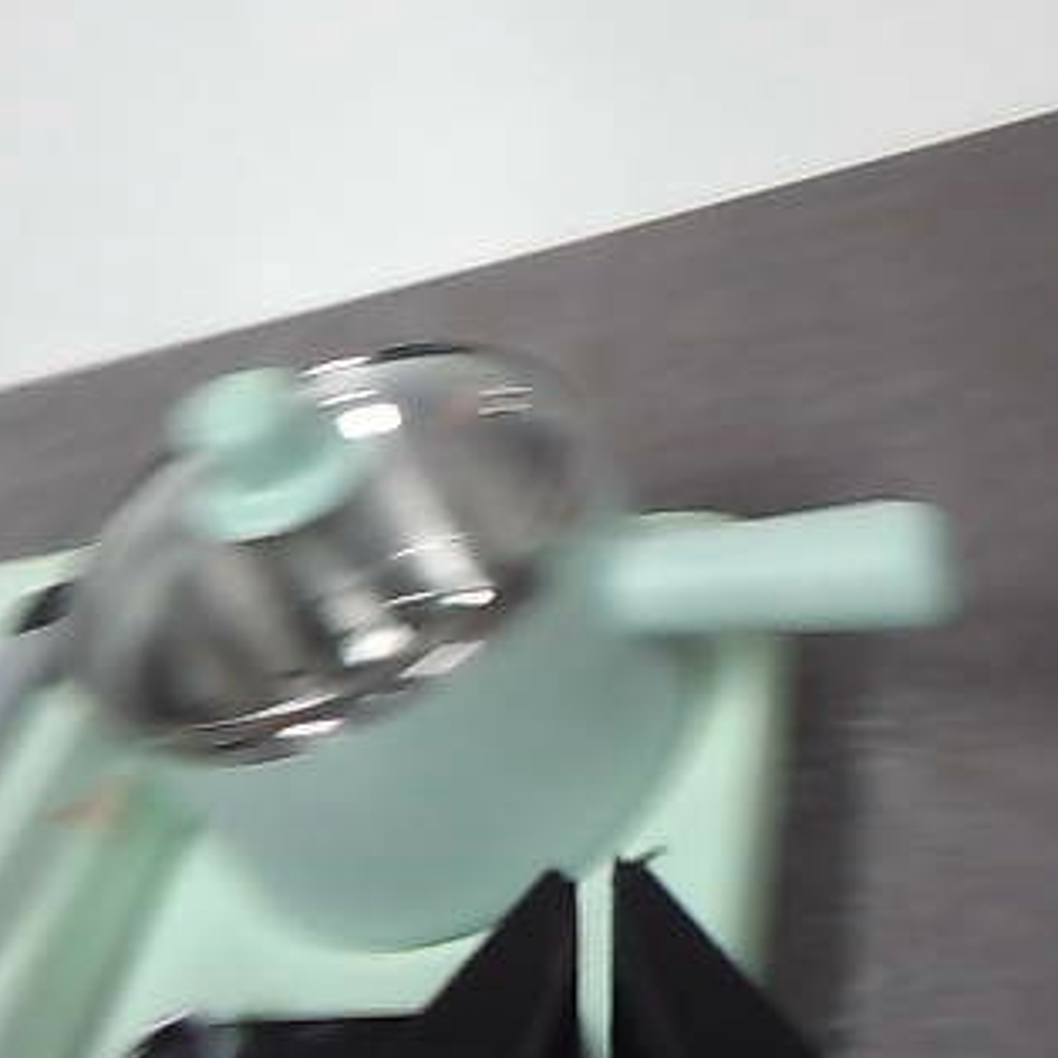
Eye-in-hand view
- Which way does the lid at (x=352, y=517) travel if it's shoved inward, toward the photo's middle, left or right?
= right
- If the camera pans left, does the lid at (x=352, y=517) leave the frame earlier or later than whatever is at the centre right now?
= later
